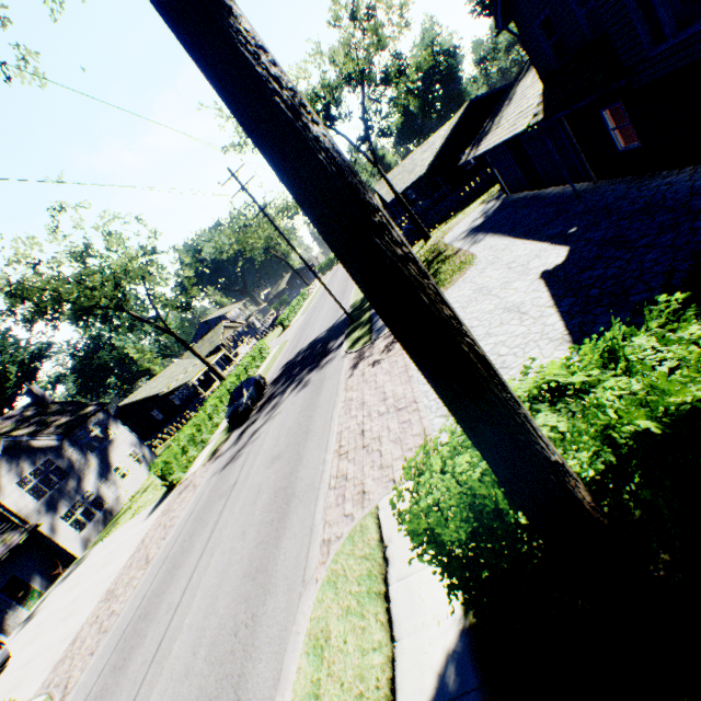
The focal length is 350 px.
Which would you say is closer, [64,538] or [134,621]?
[134,621]

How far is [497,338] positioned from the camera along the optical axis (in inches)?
386

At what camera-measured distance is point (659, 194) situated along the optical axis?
10.1 m

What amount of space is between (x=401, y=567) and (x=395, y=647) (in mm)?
1123

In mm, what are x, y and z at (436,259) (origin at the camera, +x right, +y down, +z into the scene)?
(5382, -5724, 21938)

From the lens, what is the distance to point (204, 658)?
24.6 ft

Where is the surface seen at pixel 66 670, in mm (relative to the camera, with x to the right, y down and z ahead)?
(-9174, 10340, 11312)

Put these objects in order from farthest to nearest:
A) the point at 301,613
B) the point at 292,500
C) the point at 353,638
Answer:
1. the point at 292,500
2. the point at 301,613
3. the point at 353,638

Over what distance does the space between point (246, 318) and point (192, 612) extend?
6792 centimetres

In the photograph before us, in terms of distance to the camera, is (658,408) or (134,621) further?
(134,621)

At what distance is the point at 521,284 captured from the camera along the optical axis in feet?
37.7

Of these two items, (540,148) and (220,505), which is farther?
(540,148)

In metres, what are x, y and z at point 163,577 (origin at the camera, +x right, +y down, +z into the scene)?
(-6.41, 7.80, 12.03)

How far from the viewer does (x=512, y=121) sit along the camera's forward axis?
1639 cm

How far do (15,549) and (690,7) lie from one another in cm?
3756

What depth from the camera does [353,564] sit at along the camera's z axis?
21.9 feet

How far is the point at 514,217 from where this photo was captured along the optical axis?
59.5 feet

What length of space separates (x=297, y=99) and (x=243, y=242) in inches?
3031

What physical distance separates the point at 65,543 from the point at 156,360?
55139mm

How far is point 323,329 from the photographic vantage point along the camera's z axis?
98.0 ft

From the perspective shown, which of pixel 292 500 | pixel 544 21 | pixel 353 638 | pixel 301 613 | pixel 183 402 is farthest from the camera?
pixel 183 402

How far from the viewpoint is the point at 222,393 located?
93.9ft

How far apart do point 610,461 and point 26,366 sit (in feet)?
257
